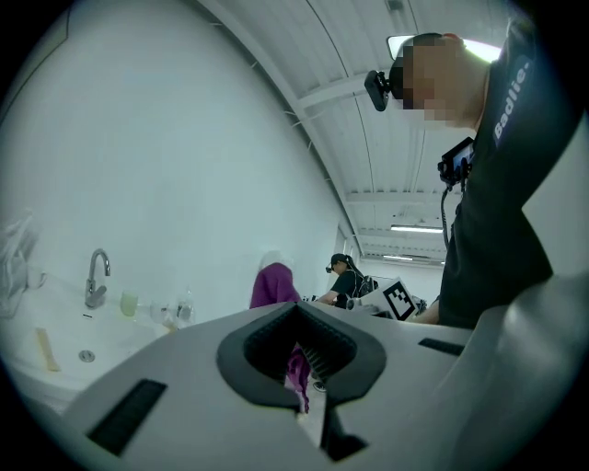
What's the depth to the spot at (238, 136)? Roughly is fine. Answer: Estimated at 82 centimeters.
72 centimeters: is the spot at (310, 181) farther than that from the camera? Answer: Yes
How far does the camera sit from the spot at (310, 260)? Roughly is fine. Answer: Somewhere near 186 centimeters.
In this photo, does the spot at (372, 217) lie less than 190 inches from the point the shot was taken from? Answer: Yes
